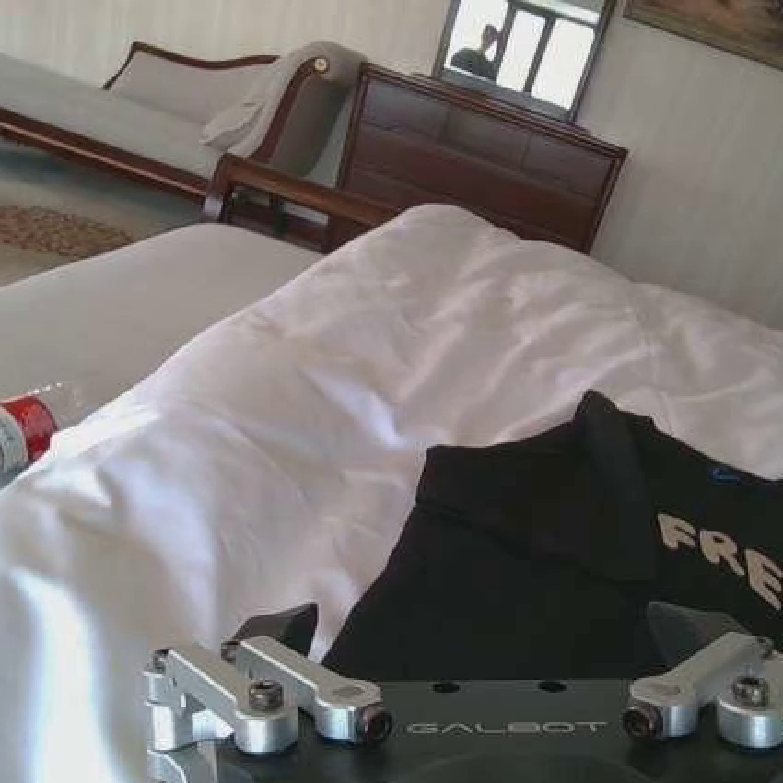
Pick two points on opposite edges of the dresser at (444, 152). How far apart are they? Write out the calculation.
Real size ≈ 113.5 cm
Edges: (350, 124), (606, 201)
Size in pixels = √((606 - 350)² + (201 - 124)²) = 267 px
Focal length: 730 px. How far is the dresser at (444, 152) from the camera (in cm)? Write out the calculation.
Depth = focal length · real size / size in pixels = 730 · 113.5 / 267 = 310.3 cm
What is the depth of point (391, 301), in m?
0.854
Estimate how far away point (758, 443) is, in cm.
86.1
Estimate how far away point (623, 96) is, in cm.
336.0
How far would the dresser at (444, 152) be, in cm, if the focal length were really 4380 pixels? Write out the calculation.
Depth = focal length · real size / size in pixels = 4380 · 113.5 / 267 = 1861.9 cm
